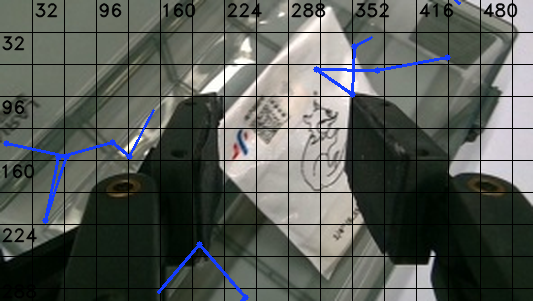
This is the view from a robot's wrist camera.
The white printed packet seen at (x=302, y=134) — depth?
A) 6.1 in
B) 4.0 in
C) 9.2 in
A)
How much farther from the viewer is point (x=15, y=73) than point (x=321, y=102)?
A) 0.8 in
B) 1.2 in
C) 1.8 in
B)
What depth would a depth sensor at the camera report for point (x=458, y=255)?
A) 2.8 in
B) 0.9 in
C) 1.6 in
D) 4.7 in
A)
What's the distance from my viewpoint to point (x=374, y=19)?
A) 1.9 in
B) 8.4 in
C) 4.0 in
B)
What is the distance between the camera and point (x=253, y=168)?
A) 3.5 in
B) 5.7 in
B)
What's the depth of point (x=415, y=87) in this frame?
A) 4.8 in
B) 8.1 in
B)
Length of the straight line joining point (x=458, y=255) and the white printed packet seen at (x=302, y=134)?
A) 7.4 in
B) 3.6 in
B)
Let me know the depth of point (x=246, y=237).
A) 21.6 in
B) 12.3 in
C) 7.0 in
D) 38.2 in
C)
